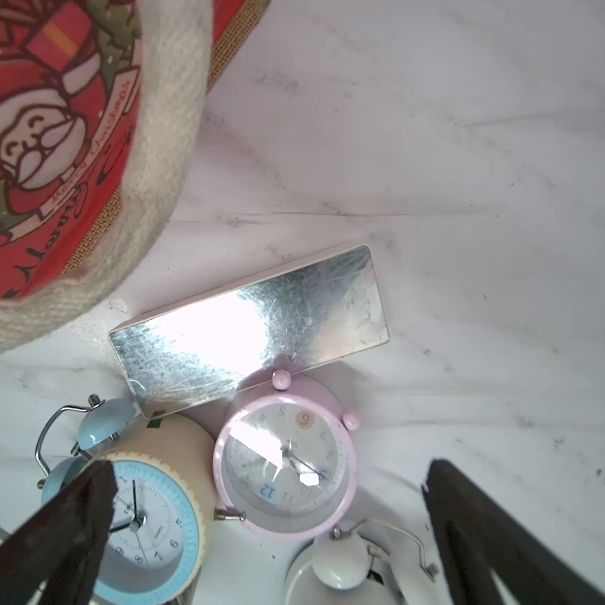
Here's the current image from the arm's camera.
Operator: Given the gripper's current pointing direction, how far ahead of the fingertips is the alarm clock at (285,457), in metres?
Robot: 0.080
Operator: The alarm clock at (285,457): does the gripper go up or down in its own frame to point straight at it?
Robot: down
